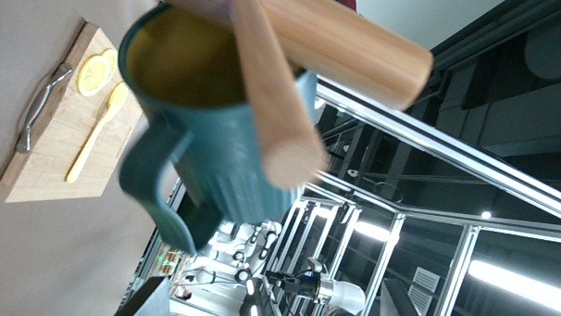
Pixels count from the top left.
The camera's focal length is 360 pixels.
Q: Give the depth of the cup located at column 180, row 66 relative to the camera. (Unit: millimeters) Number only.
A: 128
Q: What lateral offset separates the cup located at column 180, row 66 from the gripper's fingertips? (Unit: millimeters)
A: 32 left
